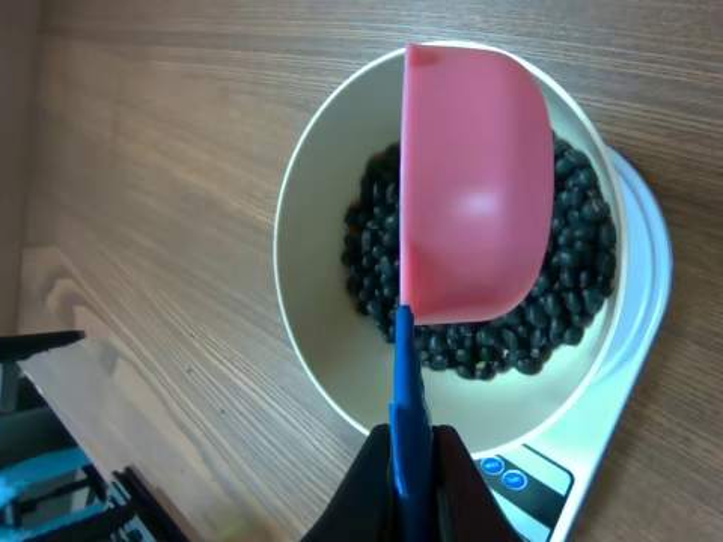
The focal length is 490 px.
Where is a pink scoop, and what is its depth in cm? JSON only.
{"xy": [476, 136], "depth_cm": 10.3}
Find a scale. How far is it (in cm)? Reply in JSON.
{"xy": [539, 475], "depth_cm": 25.7}
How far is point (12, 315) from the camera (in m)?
0.78
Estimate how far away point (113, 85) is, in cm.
55.8
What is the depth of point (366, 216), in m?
0.26
